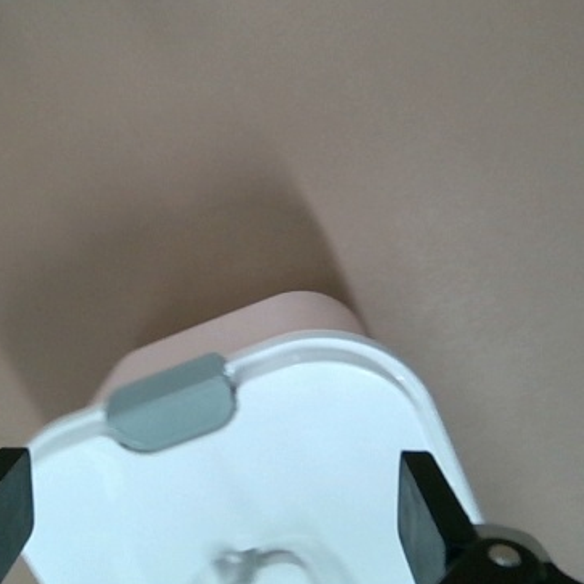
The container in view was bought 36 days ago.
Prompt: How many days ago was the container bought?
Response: It was bought 36 days ago.

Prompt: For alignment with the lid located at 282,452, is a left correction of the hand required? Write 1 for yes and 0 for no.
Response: 0

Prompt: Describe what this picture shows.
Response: A pale pink container with a white lid and a grey-green clip sits on a plain brownish surface, with black gripper fingers at the bottom edges of the view.

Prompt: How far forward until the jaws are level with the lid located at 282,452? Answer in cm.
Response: 14.4

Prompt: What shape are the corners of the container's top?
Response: The corners are rounded.

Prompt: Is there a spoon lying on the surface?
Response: No, there isn't.

